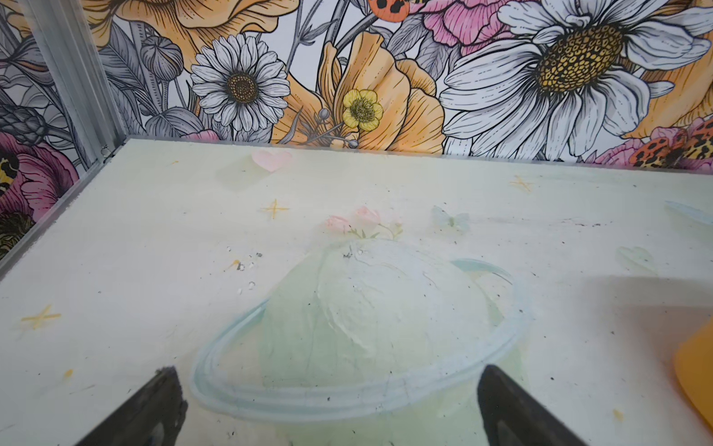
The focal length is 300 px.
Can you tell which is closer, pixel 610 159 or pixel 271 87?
pixel 271 87

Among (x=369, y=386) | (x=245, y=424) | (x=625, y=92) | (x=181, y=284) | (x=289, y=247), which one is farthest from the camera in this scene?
(x=625, y=92)

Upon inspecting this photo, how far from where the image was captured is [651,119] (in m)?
0.49

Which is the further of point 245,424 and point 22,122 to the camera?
point 22,122

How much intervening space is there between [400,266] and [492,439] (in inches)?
7.60

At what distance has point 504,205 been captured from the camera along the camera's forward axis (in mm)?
381

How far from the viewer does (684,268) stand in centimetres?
34.2

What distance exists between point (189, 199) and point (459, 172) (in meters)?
0.34

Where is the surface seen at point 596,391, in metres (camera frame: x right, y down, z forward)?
(0.166, 0.110, 0.229)

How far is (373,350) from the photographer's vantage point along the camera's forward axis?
224 mm

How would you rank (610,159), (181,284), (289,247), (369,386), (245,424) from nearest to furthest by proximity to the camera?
(245,424)
(369,386)
(181,284)
(289,247)
(610,159)

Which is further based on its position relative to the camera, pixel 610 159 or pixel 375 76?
pixel 610 159

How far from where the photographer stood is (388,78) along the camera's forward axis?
40.8 centimetres

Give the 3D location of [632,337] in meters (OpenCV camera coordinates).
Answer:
(0.223, 0.087, 0.268)

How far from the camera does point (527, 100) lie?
44.7 centimetres

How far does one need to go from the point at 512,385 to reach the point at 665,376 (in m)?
0.25

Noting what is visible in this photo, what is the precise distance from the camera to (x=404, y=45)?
0.39 meters

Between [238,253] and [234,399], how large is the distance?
11.7 cm

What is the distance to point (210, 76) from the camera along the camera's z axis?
0.38 meters

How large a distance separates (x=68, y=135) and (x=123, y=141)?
67 mm

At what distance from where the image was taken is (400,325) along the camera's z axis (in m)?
0.24

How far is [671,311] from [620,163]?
0.33 m

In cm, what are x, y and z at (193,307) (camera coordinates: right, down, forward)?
(-12.6, 6.1, 22.4)
